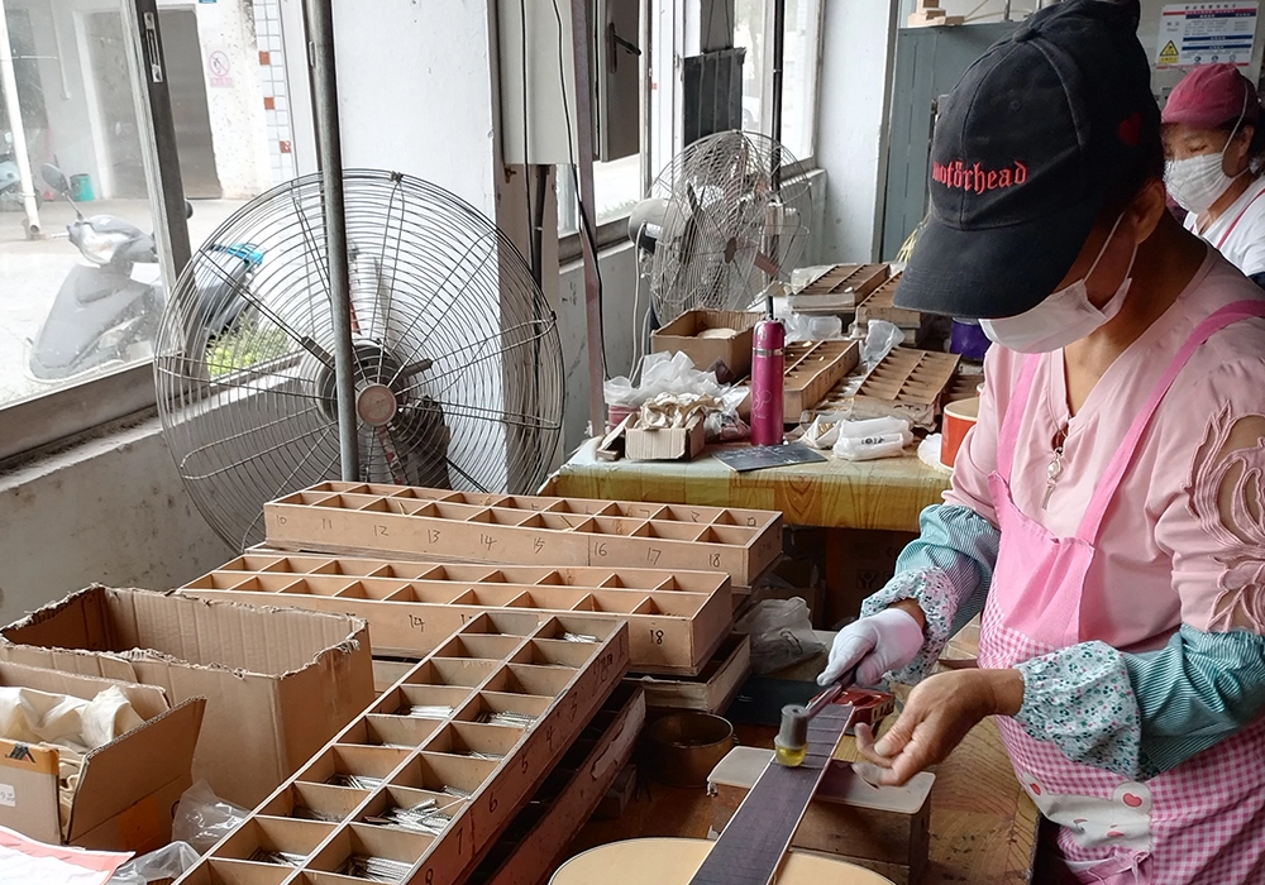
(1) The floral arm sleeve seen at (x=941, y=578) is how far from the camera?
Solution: Around 1.79 metres
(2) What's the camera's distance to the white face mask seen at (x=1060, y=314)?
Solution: Around 1.54 metres
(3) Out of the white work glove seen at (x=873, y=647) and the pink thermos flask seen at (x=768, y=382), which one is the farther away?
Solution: The pink thermos flask
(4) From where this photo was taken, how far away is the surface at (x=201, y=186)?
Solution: Around 3.07 metres
